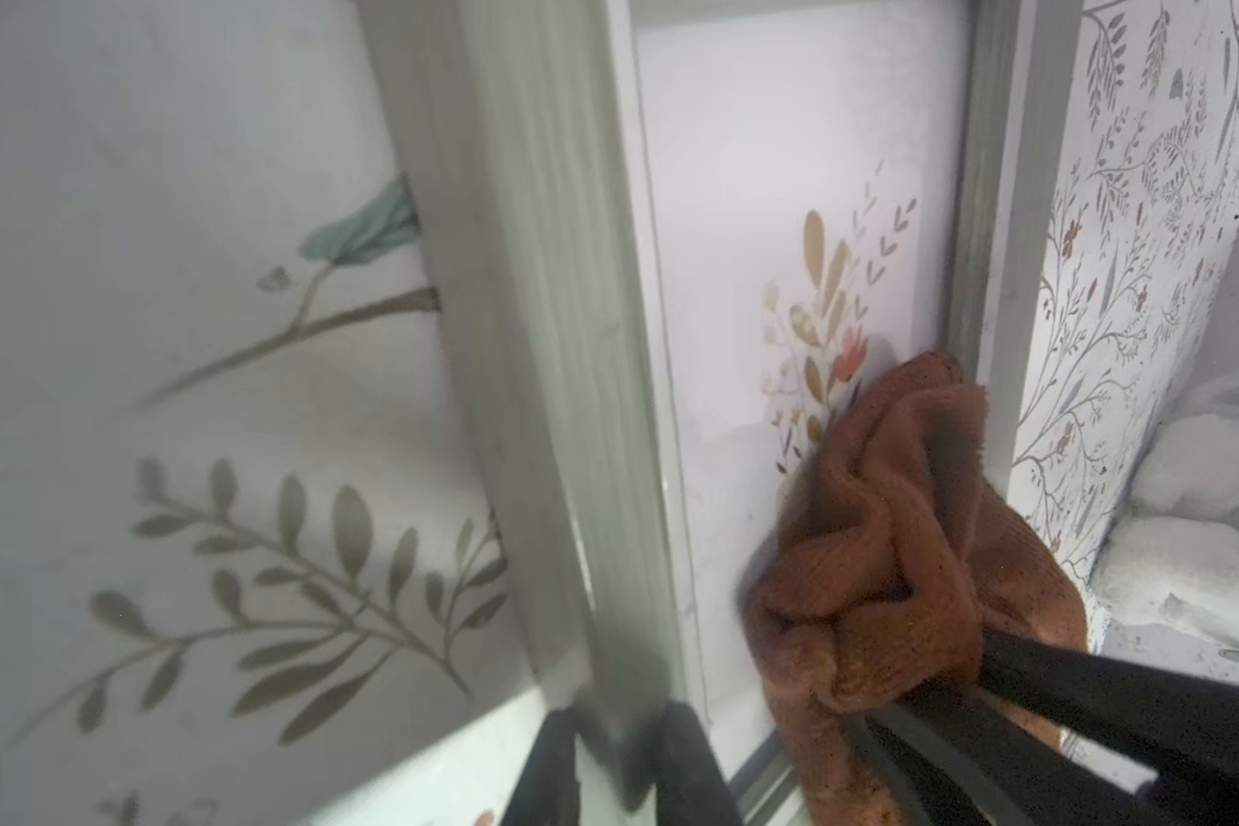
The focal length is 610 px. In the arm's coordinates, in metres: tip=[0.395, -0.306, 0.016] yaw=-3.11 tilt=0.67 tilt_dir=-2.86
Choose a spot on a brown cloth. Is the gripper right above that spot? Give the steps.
Brown cloth: at (908, 564)
Where the gripper would land: (577, 672)
Error right in the picture ≈ 0.062 m
Error up in the picture ≈ 0.009 m
Picture right, in the arm's axes = (cos(yaw), sin(yaw)) = (cos(-3.11), sin(-3.11)) = (-1.000, -0.032)
Picture up, in the arm's axes = (-sin(yaw), cos(yaw)) = (0.032, -1.000)
Move = error right · picture right + error up · picture up = 0.062 · (-1.000, -0.032) + 0.009 · (0.032, -1.000) = (-0.062, -0.011) m
Goal = tip + move = (0.395, -0.306) + (-0.062, -0.011) = (0.333, -0.317) m
Distance to move = √((-0.062)² + (-0.011)²) = 0.063 m
Lined up (within 0.02 m)? 0.063 ≥ 0.02, so no
